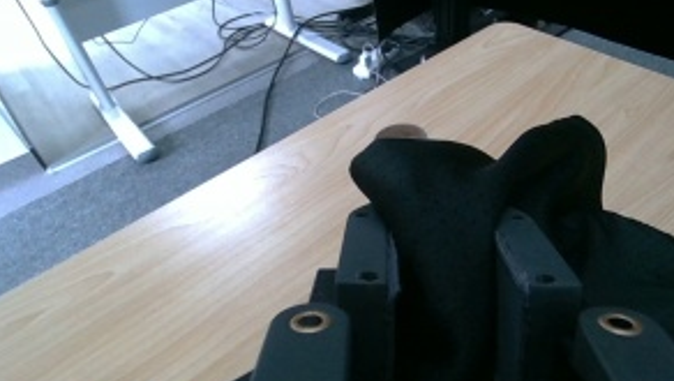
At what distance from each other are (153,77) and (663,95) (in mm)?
1929

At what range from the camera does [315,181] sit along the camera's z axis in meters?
0.438

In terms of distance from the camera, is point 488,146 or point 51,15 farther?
point 51,15

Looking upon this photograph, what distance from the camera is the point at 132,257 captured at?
0.406m

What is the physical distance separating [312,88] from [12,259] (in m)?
1.023

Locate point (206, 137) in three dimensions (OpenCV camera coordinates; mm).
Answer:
(-417, -171, 1694)

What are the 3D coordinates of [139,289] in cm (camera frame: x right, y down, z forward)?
(-14.3, 7.3, 38.1)

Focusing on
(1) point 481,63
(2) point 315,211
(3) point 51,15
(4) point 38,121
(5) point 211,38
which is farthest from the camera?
(5) point 211,38

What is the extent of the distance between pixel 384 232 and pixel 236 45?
7.154 feet

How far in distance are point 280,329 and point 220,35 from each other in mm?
2328

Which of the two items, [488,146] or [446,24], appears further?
[446,24]

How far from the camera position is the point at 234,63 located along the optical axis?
2.042 meters

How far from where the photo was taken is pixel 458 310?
0.289 feet

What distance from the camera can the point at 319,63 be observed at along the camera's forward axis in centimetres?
194.0

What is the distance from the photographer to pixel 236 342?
331 millimetres

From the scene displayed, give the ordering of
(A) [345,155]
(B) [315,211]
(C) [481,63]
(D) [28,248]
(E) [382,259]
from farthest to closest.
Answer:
(D) [28,248] → (C) [481,63] → (A) [345,155] → (B) [315,211] → (E) [382,259]

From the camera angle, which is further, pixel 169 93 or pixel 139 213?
pixel 169 93

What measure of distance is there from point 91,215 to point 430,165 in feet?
5.090

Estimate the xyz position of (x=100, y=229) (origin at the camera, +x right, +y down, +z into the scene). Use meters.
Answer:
(-0.639, 0.109, 1.438)

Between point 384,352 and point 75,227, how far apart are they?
156.1cm

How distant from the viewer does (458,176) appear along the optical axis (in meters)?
0.108

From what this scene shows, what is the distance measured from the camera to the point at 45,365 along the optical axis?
1.134ft

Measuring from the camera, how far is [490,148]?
43.3 centimetres
